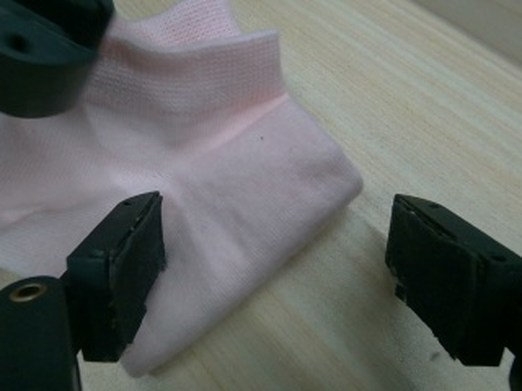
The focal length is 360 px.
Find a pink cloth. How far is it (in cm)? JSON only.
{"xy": [185, 126], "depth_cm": 11.6}
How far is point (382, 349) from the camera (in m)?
0.098
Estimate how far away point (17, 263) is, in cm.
9.6
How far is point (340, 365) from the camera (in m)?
0.097
